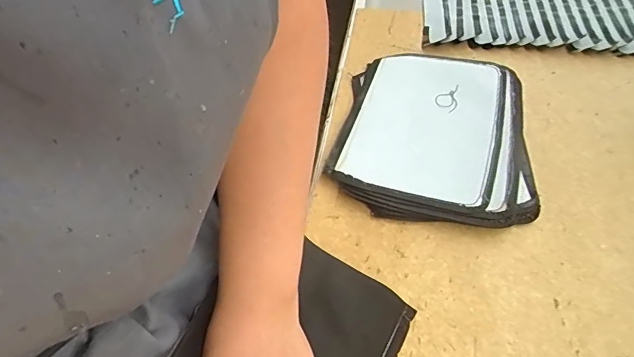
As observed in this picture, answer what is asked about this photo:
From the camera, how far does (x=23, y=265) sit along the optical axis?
0.402ft

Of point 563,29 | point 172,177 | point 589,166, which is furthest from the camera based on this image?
point 563,29

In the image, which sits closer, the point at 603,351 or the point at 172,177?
the point at 172,177

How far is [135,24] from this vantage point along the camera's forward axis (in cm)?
13.3

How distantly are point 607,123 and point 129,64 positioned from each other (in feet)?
1.536

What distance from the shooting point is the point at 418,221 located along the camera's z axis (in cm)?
39.2

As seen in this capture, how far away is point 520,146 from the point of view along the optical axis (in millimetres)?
431

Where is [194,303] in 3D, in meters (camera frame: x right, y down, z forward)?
(-0.081, 0.082, 0.288)

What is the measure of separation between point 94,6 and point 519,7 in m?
0.604

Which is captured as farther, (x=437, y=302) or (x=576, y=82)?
(x=576, y=82)

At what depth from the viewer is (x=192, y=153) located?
0.551ft

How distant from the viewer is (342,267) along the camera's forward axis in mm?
364

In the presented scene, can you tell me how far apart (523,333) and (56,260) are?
31.5cm

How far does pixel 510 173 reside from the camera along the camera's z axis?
0.406 m

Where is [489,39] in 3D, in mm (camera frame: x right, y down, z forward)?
(215, -172, 544)

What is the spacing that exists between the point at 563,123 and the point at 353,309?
300 mm

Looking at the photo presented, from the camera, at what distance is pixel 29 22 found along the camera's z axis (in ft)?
0.364

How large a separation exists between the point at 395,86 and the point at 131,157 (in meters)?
0.391

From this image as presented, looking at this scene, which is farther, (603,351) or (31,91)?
(603,351)

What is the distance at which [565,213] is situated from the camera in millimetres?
387

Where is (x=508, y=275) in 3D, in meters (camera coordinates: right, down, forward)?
(0.156, 0.079, 0.355)

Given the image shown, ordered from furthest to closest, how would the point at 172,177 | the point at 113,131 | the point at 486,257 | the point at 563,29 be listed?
the point at 563,29, the point at 486,257, the point at 172,177, the point at 113,131

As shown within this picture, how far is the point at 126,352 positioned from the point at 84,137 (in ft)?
0.498
